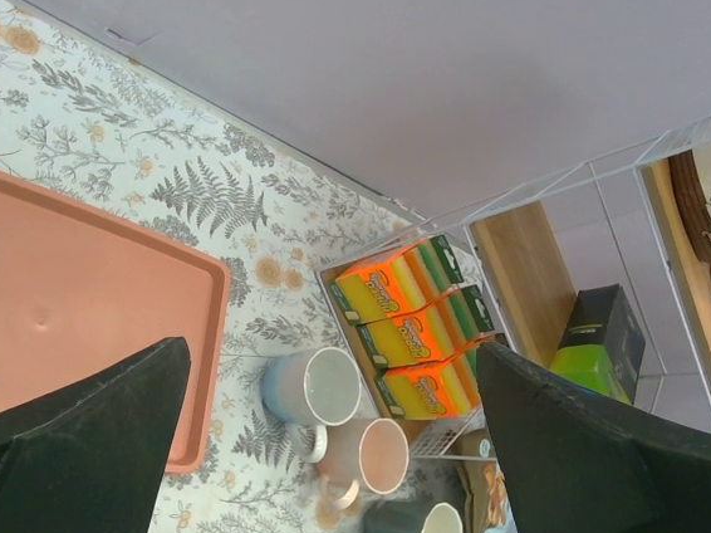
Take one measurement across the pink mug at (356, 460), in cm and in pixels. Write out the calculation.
True span ≈ 11.4 cm
Edge pixels: (321, 473), (407, 443)
Apparent span = √((407 - 321)² + (473 - 443)²) = 91 px
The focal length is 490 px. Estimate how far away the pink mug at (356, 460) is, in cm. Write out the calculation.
Distance = focal length · true span / apparent span = 490 · 11.4 / 91 = 61.4 cm
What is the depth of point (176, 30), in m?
0.543
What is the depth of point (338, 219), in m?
0.744
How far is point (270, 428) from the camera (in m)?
0.594
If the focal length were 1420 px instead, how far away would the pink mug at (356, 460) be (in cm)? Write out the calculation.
Distance = focal length · true span / apparent span = 1420 · 11.4 / 91 = 177.9 cm
